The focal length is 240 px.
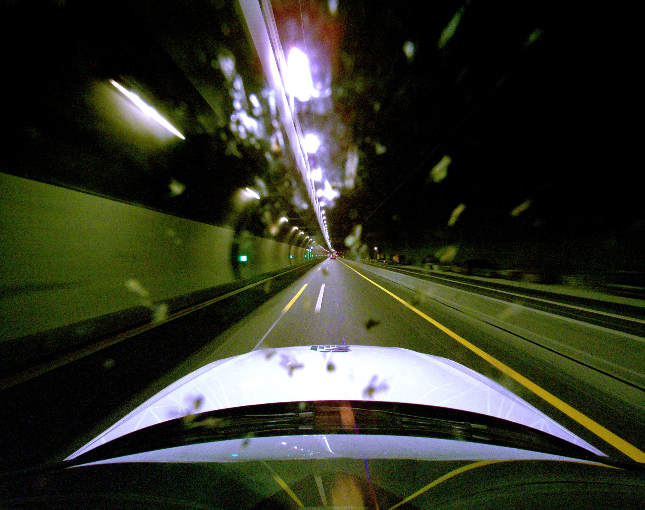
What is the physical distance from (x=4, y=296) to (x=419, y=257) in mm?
30272

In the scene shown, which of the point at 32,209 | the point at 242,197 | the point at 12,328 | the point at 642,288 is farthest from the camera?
the point at 242,197

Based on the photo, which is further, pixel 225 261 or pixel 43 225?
pixel 225 261

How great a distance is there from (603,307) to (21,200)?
535 inches

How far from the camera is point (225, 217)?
12672 millimetres

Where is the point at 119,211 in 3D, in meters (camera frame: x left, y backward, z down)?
(5.77, -6.72, -1.16)

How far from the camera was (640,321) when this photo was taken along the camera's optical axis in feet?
16.9

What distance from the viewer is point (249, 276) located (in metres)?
17.0

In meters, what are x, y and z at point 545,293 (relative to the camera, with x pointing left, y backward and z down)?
(-7.99, -8.83, 1.45)

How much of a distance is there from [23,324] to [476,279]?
1717 cm

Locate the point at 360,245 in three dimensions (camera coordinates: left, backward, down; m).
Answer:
(-11.13, -79.89, -2.75)

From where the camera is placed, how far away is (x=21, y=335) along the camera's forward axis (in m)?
4.49

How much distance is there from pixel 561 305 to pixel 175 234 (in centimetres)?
1290

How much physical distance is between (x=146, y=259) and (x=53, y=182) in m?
3.34

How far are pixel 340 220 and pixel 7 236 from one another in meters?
43.4

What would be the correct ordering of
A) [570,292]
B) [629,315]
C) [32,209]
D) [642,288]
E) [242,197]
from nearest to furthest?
[32,209] < [629,315] < [642,288] < [570,292] < [242,197]

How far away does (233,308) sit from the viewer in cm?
711

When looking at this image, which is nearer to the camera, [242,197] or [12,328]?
[12,328]

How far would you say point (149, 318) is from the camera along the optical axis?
19.0 feet

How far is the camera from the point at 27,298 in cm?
473

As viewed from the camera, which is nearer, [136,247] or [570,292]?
[136,247]

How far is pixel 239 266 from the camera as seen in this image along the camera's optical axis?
15822 mm

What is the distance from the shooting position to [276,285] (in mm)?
12150
